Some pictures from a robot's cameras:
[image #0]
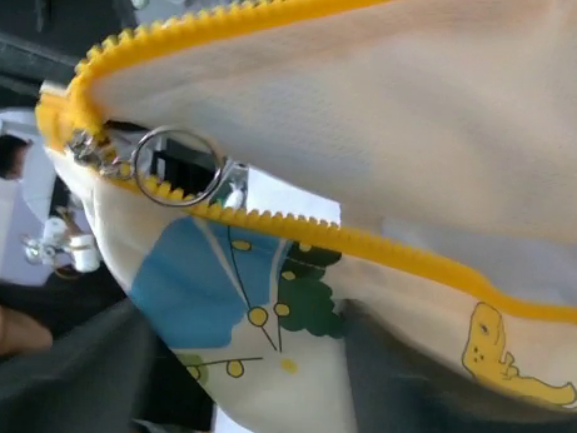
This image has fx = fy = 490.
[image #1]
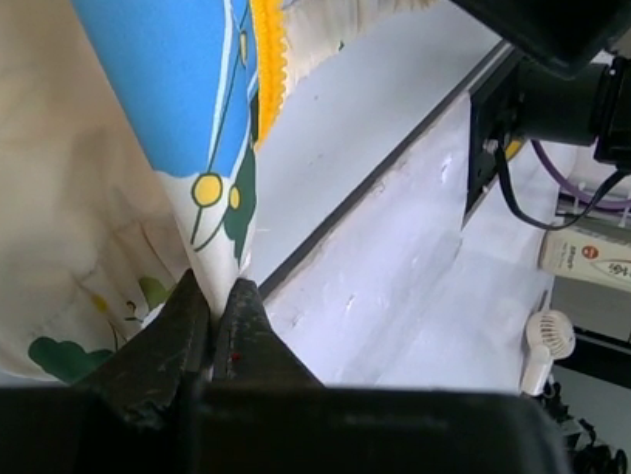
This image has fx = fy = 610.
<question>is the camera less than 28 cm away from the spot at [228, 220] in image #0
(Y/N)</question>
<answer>Y</answer>
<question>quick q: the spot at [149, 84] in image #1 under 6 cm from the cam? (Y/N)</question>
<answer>N</answer>
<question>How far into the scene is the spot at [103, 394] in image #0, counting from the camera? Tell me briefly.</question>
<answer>I'd say 10.7 cm.</answer>
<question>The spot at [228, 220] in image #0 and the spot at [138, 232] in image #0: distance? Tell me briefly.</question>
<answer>Just about 2.3 cm.</answer>
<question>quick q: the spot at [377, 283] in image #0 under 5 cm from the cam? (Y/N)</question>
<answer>N</answer>
